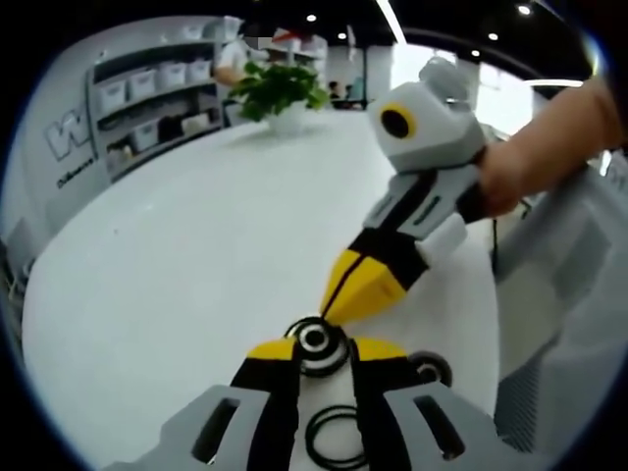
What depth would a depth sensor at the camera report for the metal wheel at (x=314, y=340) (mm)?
128
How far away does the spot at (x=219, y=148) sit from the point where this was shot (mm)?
623
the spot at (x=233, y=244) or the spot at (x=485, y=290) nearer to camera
spot at (x=485, y=290)
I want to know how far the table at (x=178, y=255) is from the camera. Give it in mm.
217
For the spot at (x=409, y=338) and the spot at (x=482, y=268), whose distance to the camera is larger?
spot at (x=482, y=268)
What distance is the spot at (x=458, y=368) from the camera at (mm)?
116
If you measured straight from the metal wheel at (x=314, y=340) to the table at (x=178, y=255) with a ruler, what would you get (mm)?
202
